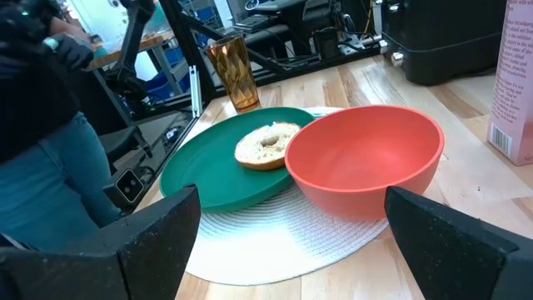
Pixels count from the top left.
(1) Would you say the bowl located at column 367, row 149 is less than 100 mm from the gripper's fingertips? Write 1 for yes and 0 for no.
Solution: 0
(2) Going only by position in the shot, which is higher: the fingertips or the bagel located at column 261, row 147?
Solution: the bagel located at column 261, row 147
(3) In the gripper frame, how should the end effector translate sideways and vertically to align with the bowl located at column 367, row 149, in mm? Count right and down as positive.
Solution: (111, 58)
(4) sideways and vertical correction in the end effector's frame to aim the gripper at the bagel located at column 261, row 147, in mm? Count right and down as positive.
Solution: (-21, 81)
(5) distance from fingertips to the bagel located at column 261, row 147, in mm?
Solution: 304
